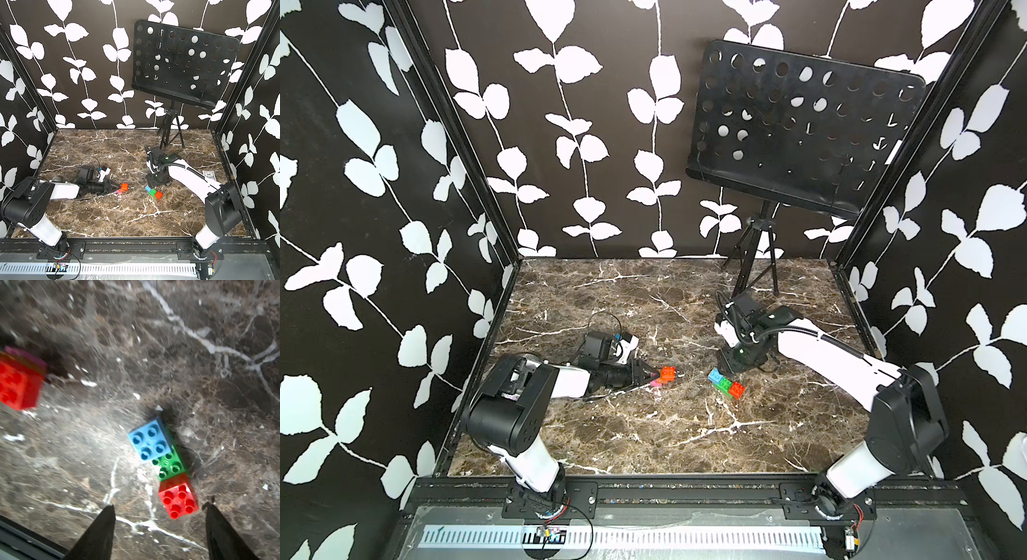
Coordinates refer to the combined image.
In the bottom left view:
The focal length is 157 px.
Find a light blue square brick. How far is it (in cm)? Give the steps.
Pixel: (150, 439)
Opposite edges: (142, 425), (161, 456)
Apparent size = √((161 − 142)² + (456 − 425)²) = 36 px
True size ≈ 3.2 cm
Distance from the camera = focal length × true size / apparent size = 157 × 3.2 / 36 = 14.0 cm
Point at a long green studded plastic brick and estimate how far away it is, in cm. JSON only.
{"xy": [169, 465], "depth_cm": 17.1}
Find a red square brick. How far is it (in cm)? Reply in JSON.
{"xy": [179, 501], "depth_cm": 15.7}
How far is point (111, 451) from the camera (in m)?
0.199
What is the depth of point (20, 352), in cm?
16.6
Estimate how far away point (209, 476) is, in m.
0.189
